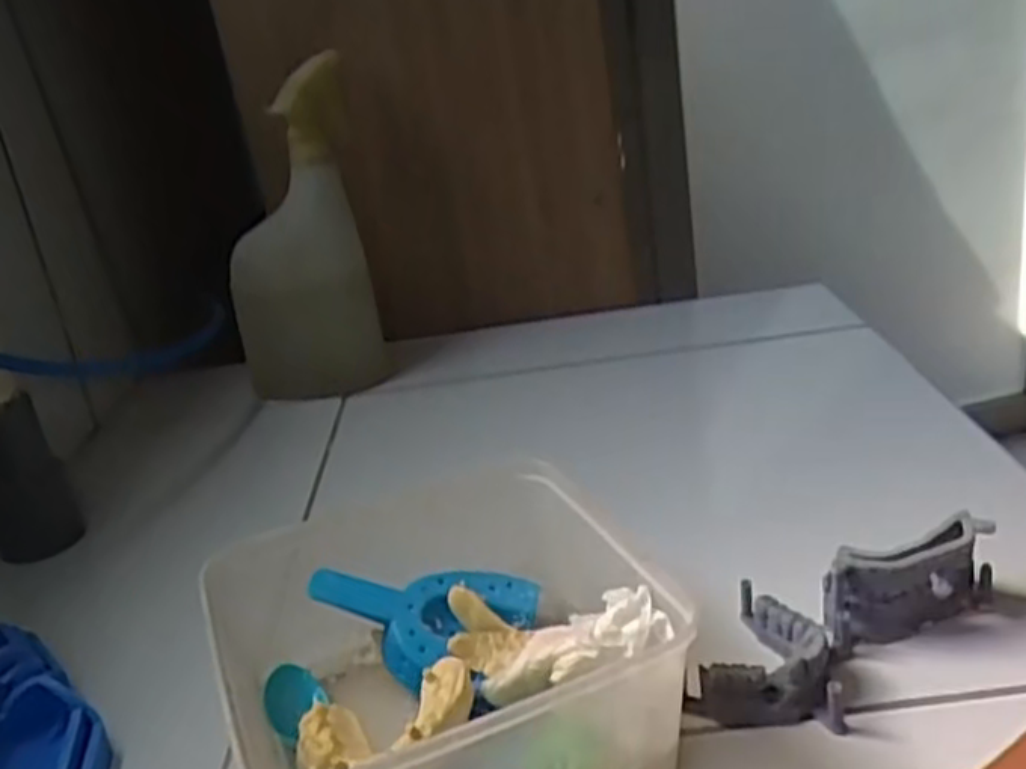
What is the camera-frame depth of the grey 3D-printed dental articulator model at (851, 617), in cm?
43.0
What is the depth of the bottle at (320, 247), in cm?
75.2
